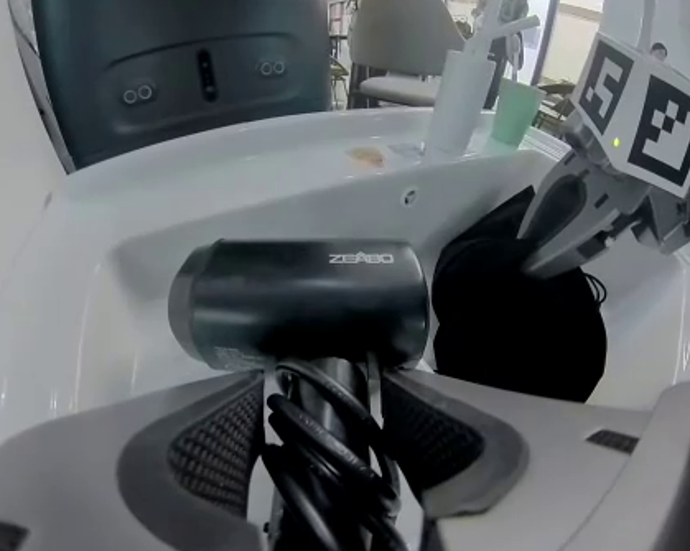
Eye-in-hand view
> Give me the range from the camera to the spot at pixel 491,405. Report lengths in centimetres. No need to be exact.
About 7 centimeters
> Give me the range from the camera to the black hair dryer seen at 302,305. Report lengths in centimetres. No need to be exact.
About 11 centimeters
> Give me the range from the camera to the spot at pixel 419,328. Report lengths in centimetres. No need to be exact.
About 11 centimeters
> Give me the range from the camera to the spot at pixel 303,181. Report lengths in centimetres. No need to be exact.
About 20 centimeters
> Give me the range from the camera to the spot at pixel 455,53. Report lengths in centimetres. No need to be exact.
About 19 centimeters
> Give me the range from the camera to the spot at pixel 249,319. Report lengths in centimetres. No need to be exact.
About 11 centimeters
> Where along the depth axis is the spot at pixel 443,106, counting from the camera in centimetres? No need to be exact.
About 24 centimeters
